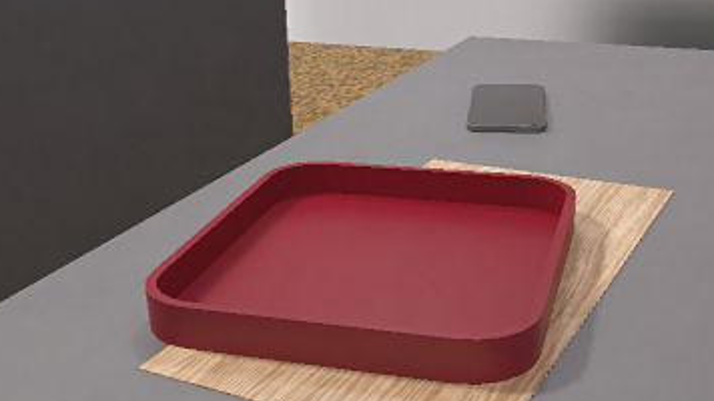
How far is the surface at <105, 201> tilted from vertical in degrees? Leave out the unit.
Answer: 0
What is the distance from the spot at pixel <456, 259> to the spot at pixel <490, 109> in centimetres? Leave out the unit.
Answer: 36.7
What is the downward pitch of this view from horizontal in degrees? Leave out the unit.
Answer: 20
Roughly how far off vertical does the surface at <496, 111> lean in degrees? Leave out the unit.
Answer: 90
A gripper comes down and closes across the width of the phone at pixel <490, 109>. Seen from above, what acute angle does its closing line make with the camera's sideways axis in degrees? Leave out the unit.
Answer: 9
